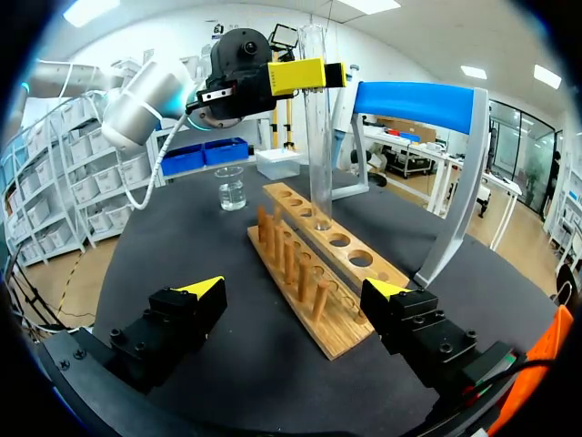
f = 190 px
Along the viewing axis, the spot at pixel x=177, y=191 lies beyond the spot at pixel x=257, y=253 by 23.6 cm.
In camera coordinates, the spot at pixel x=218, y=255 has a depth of 28.1 cm.
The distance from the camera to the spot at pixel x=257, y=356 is 14.8 cm.
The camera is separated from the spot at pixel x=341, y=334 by 15.6 cm.
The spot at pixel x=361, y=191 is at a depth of 47.3 cm.
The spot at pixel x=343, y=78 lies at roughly 11.9 cm from the camera.
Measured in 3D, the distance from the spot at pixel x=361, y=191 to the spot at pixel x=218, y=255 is 36.9 cm.
